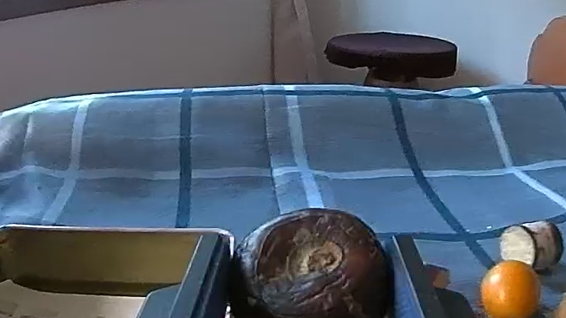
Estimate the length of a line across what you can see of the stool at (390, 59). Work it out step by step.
True size ~ 61.4 cm
Edges: (324, 56), (458, 63)
Size in the image = sqrt((458 - 324)**2 + (63 - 56)**2) = 134 px
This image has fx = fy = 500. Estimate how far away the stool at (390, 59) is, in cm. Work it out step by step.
Distance = focal length * true size / size in the image = 500 * 61.4 / 134 = 229.1 cm
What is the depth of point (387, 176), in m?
0.439
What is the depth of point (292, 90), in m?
0.503
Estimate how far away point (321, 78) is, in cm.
273.4
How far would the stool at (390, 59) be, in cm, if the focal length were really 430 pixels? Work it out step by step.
Distance = focal length * true size / size in the image = 430 * 61.4 / 134 = 197.0 cm
